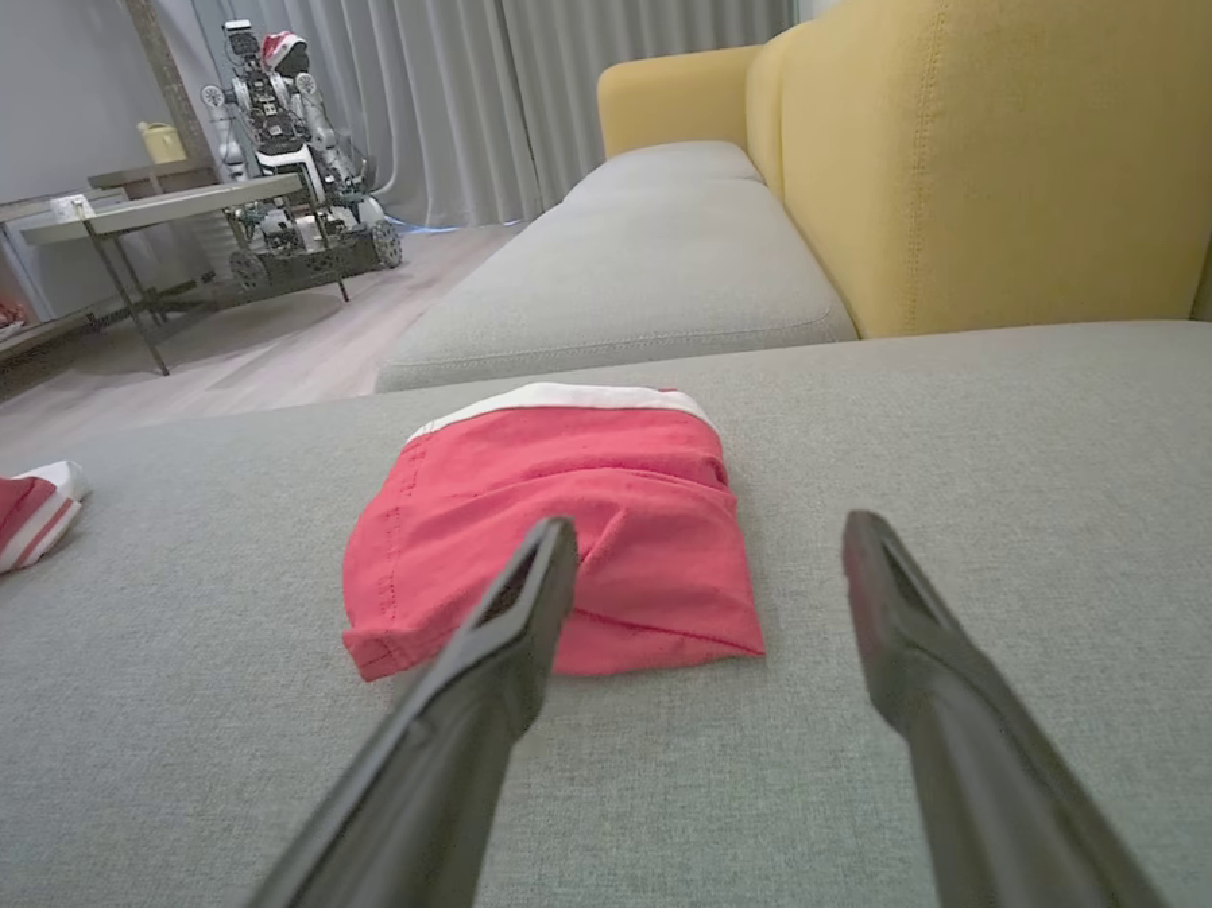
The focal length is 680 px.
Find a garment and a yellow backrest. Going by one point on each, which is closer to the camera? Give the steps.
Garment: pixel (597, 454), depth ≈ 29.2 cm
Yellow backrest: pixel (994, 148), depth ≈ 57.5 cm
Depths: 29.2 < 57.5
Closer: garment
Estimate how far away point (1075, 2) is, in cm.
52.2
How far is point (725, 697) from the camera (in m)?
0.240
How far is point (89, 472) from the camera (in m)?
0.476
